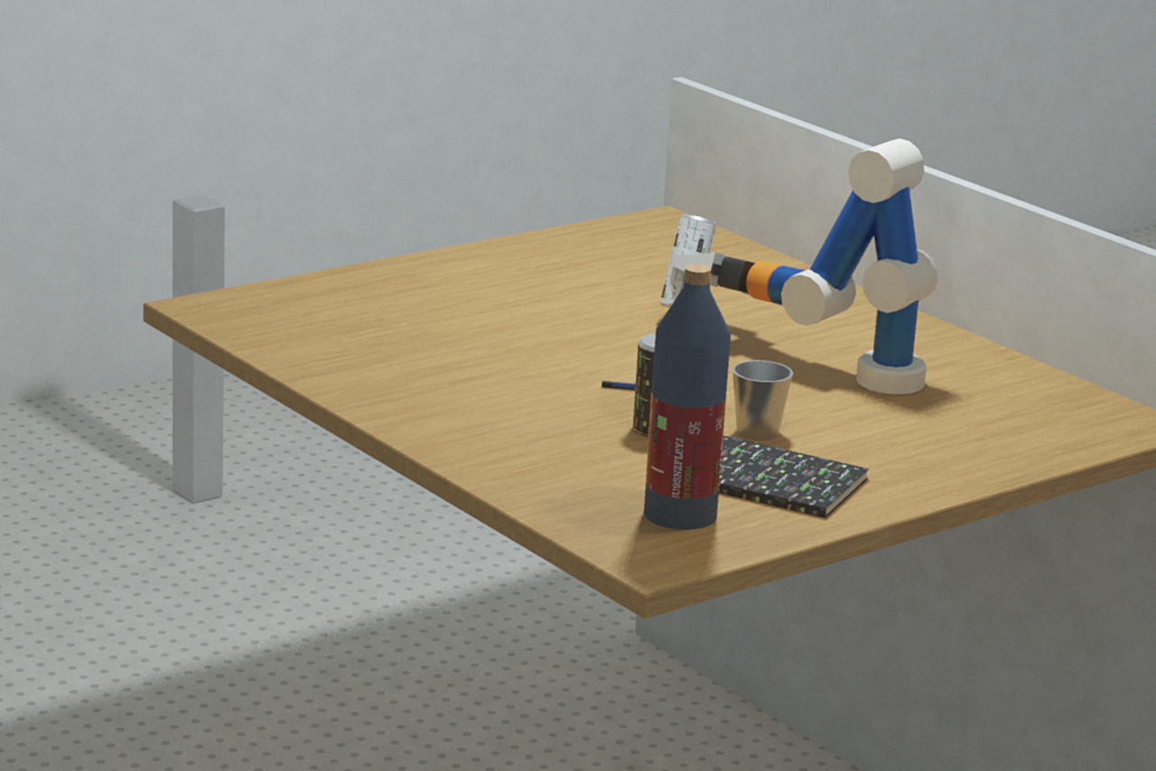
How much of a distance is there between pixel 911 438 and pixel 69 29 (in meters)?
2.417

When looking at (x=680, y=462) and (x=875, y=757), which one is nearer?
(x=680, y=462)

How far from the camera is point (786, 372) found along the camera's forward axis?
3595 millimetres

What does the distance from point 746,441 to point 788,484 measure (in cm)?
14.2

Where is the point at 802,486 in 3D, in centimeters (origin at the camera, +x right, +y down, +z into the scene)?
(27.3, 12.3, 341.7)

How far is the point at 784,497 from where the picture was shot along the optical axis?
3.380 m

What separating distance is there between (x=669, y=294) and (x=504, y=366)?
0.973 feet

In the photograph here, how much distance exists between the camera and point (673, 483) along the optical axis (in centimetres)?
328.9

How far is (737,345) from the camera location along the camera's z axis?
3913mm

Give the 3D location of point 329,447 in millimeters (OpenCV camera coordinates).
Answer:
(-488, 121, 5498)

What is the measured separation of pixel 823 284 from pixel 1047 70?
3.228m

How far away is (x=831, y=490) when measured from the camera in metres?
3.409

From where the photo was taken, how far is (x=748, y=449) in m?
3.520

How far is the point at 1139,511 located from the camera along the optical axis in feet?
12.529

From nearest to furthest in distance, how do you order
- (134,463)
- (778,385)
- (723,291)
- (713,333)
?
(713,333), (778,385), (723,291), (134,463)

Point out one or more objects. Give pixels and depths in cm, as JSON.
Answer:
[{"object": "book", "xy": [787, 478], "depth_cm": 343.8}, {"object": "cup", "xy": [759, 398], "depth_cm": 355.4}]

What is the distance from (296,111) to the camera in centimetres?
575.2

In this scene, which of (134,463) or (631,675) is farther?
(134,463)
